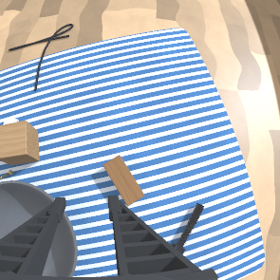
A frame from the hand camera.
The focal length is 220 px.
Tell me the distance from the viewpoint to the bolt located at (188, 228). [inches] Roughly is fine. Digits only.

10

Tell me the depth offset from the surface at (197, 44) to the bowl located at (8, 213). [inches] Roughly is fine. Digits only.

-4

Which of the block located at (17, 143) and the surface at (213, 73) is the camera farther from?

surface at (213, 73)

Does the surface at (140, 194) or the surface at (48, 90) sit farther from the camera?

surface at (48, 90)

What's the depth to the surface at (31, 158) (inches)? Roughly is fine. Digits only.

10

